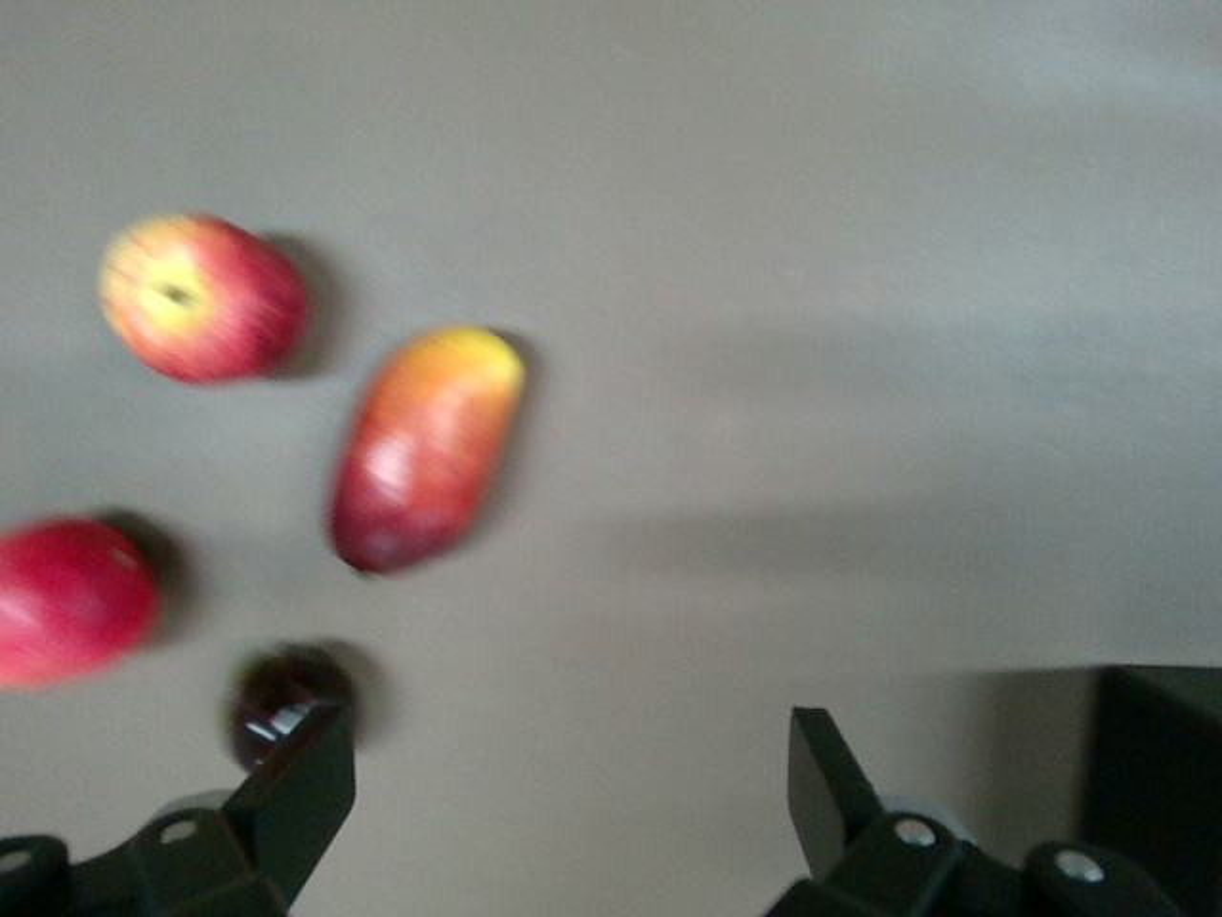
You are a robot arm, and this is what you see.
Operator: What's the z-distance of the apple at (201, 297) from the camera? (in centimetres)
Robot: Approximately 29.4 cm.
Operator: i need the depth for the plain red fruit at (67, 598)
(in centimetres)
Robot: Approximately 31.4 cm.
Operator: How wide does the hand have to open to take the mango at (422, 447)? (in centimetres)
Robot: Approximately 6.5 cm.
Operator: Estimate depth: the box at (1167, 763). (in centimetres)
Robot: Approximately 33.3 cm.
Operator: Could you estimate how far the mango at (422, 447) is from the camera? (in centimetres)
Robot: Approximately 30.8 cm.
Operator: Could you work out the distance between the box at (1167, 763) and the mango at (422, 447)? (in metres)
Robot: Approximately 0.361 m.
